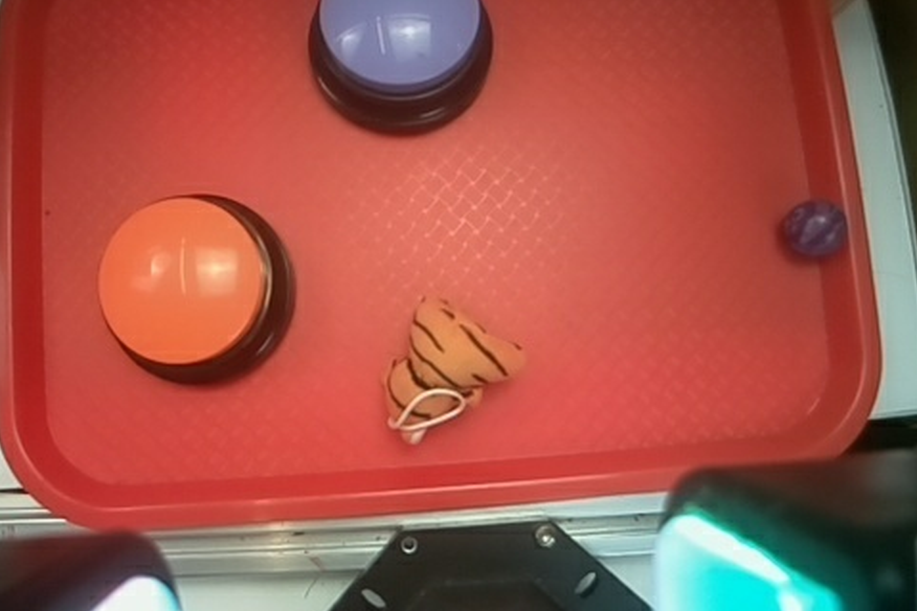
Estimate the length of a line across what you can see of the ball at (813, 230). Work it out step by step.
Physical span ≈ 3.3 cm
Endpoints: (780, 230), (847, 230)
Span in pixels = 847 - 780 = 67 px
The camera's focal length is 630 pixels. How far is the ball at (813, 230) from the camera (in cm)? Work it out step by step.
Depth = focal length × physical span / span in pixels = 630 × 3.3 / 67 = 31.0 cm
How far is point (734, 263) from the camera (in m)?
0.334
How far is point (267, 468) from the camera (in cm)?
32.3
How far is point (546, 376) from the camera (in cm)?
32.9
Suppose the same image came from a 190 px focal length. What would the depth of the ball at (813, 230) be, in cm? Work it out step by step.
Depth = focal length × physical span / span in pixels = 190 × 3.3 / 67 = 9.4 cm
